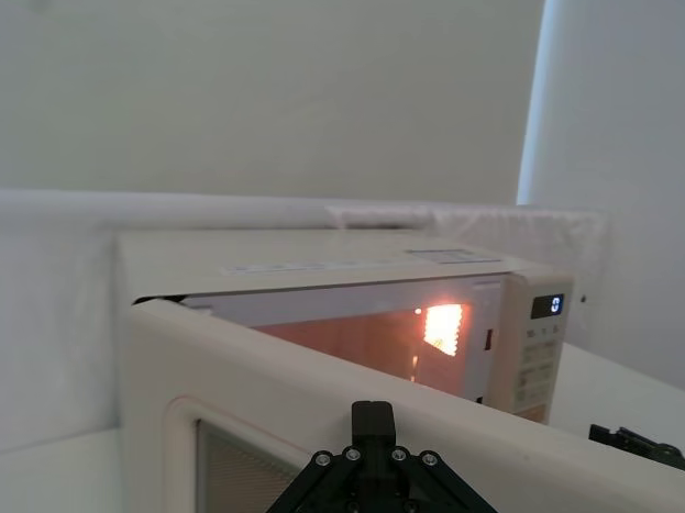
Can you tell me whether the point at column 326, row 263 or the point at column 597, row 180 is closer to the camera?
Answer:
point at column 326, row 263
How far away from the viewer does the point at column 564, row 365 sit? Measure in inches. Number only.
Answer:
33.6
How far off is the point at column 313, row 60 from whoever took this picture? Measure in inches. Number only.
Answer:
27.4
How far apart, point to point, are the point at column 326, row 263 and the point at column 313, row 60? Measure in inches. Number only.
Answer:
17.1
Of the point at column 114, row 476 and the point at column 262, row 230, which has the smaller depth?
Answer:
point at column 114, row 476
